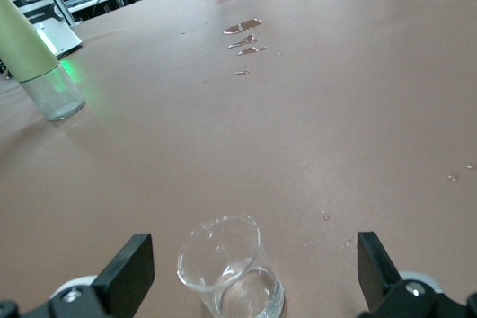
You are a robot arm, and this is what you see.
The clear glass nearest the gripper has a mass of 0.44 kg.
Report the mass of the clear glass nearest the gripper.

The clear glass nearest the gripper has a mass of 0.44 kg.

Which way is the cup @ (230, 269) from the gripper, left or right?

left

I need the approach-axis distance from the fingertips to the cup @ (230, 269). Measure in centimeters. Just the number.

8.2

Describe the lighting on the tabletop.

The tabletop is lit by soft, fairly even light, with a small green glow near the upper left.

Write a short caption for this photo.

A clear glass stands between two dark gripper fingers on a brownish table dotted with spilled liquid.

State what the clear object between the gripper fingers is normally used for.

holding drinks

